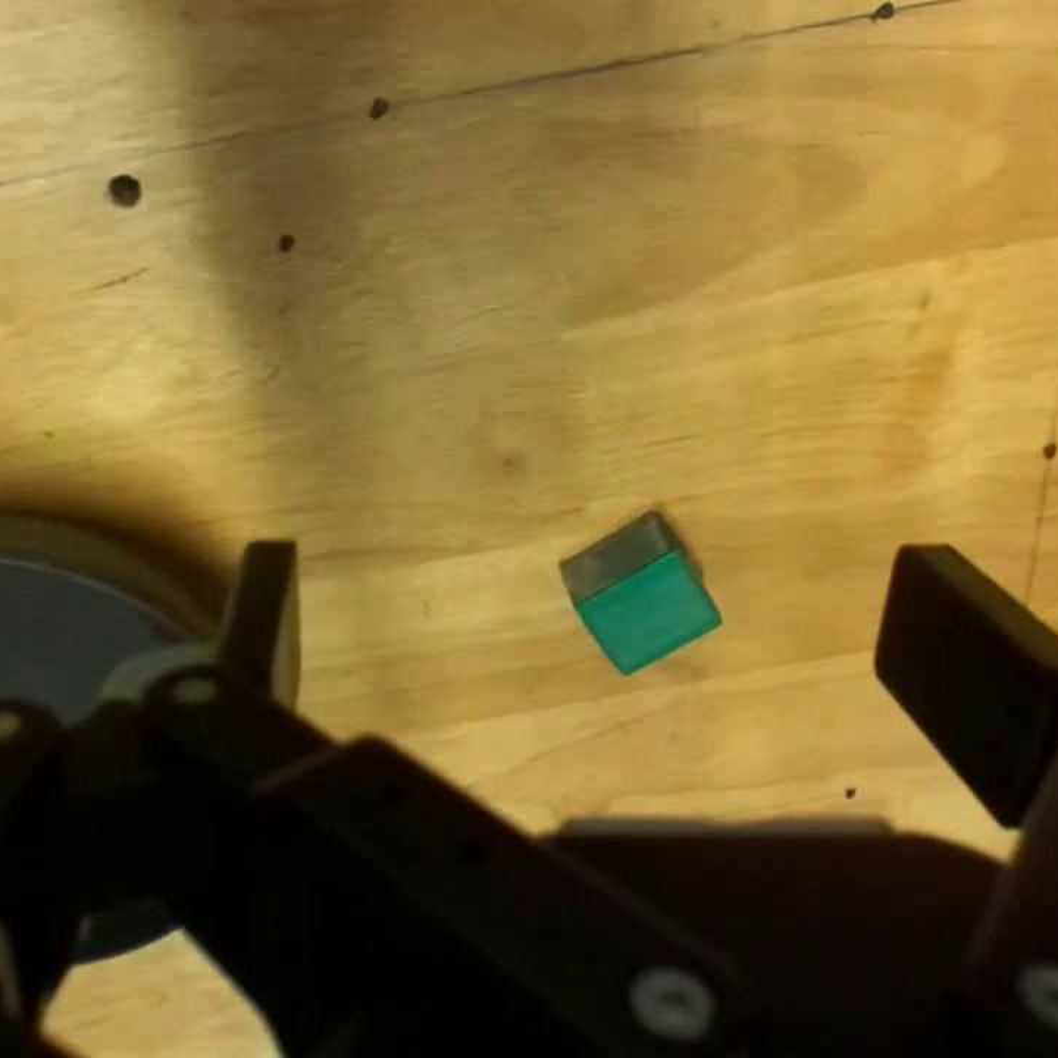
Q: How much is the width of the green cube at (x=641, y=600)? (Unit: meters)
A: 0.040 meters
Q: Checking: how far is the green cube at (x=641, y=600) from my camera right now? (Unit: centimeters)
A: Roughly 36.6 centimeters.
